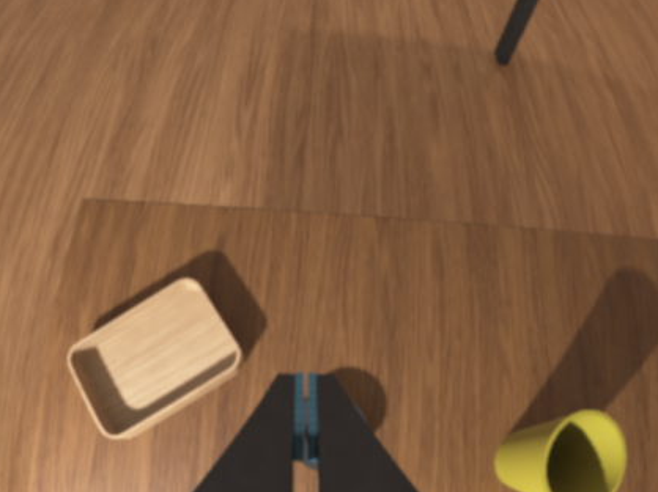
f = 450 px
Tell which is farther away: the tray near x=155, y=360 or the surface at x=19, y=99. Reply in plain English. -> The surface at x=19, y=99, I'd say.
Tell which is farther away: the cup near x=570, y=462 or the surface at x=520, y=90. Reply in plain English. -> The surface at x=520, y=90, I'd say.
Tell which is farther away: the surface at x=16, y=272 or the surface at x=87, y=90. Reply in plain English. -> The surface at x=87, y=90, I'd say.
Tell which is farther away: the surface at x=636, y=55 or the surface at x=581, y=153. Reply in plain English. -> The surface at x=636, y=55, I'd say.
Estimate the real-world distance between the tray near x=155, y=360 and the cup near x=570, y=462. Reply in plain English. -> Roughly 0.32 m.
